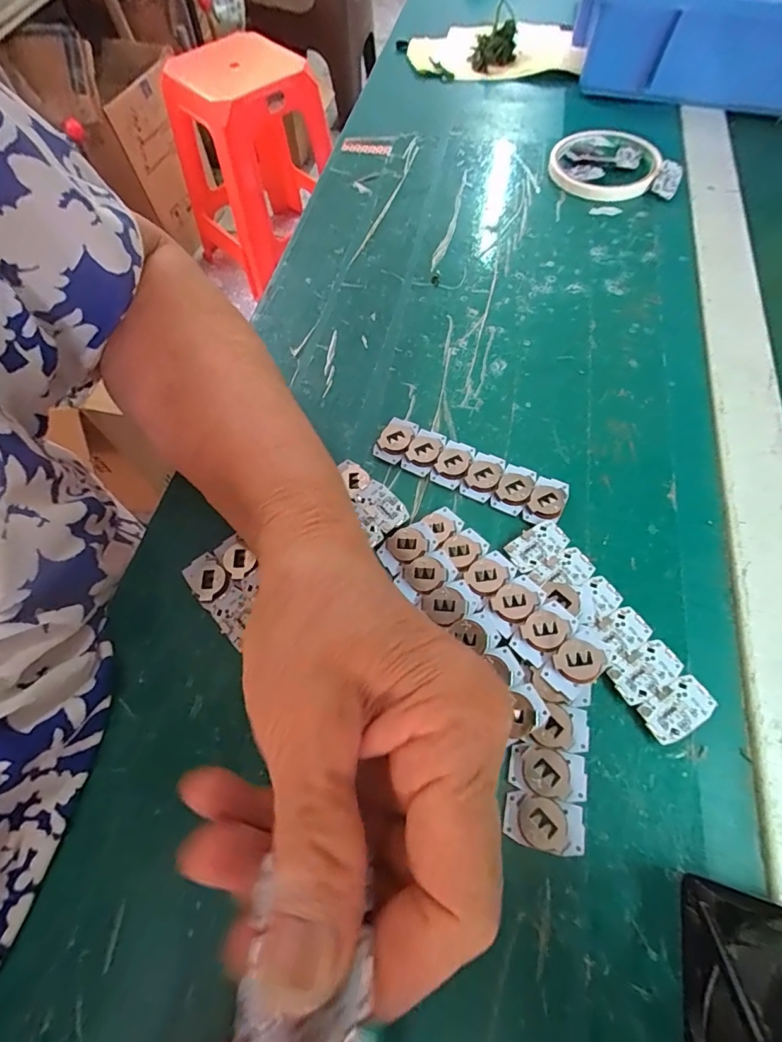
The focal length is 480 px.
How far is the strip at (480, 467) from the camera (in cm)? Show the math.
Edge pixels: (378, 436), (564, 510)
True size ≈ 11.1 cm
Size in pixels = √((564 - 378)² + (510 - 436)²) = 200 px
Depth = focal length · true size / size in pixels = 480 · 11.1 / 200 = 26.6 cm
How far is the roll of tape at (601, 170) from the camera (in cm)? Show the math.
Edge pixels: (548, 159), (659, 173)
True size ≈ 9.2 cm
Size in pixels = √((659 - 548)² + (173 - 159)²) = 112 px
Depth = focal length · true size / size in pixels = 480 · 9.2 / 112 = 39.4 cm
